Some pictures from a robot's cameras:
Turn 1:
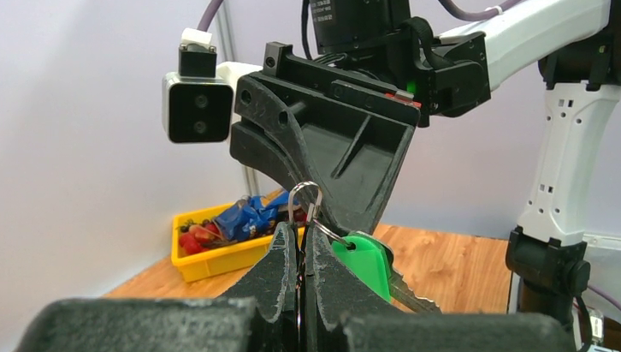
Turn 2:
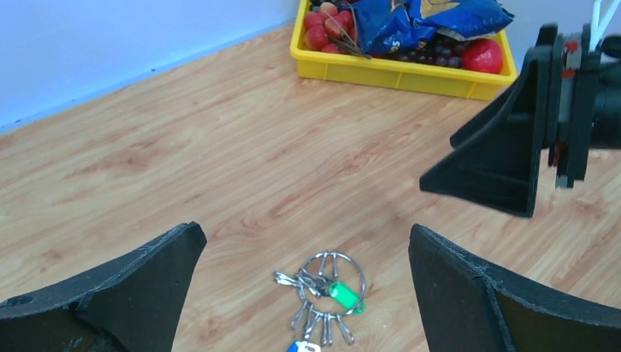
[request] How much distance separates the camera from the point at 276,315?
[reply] Approx. 0.431 m.
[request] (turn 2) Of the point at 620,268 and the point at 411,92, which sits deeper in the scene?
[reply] The point at 411,92.
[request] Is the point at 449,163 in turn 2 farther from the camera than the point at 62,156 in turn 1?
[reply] Nope.
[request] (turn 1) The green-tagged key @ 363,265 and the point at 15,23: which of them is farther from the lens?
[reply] The point at 15,23.
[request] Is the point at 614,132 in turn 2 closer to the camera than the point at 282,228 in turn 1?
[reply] Nope.
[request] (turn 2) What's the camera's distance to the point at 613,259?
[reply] Approx. 0.500 m.
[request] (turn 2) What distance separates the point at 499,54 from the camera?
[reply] Approx. 0.630 m.
